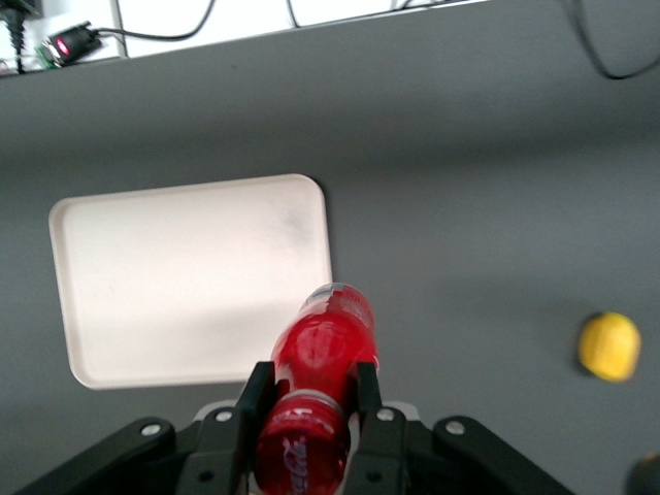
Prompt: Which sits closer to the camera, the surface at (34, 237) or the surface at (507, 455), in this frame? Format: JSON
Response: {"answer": "surface at (507, 455)"}

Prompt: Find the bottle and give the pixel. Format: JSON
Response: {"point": [320, 387]}

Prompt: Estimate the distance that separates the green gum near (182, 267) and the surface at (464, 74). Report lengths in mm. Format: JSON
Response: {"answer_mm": null}

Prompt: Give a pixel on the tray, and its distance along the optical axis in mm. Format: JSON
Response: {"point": [186, 278], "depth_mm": 544}

